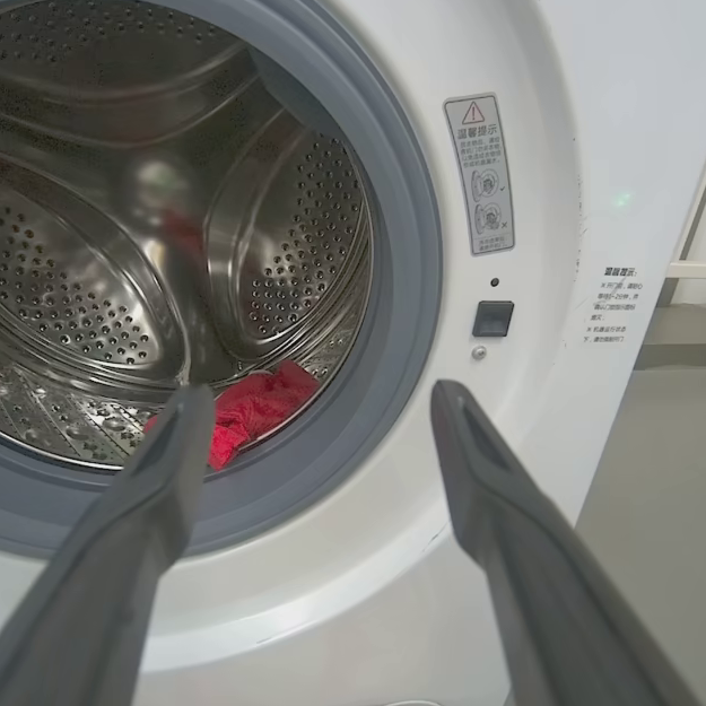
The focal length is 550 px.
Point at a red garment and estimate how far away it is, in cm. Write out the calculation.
Location: (267, 397)
Edges: (234, 384), (269, 430)
Size in pixels = √((269 - 234)² + (430 - 384)²) = 58 px
True size ≈ 4.4 cm
Distance from the camera = focal length × true size / size in pixels = 550 × 4.4 / 58 = 41.7 cm
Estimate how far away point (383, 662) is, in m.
0.42
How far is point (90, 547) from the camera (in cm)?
7.1
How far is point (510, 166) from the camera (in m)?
0.29
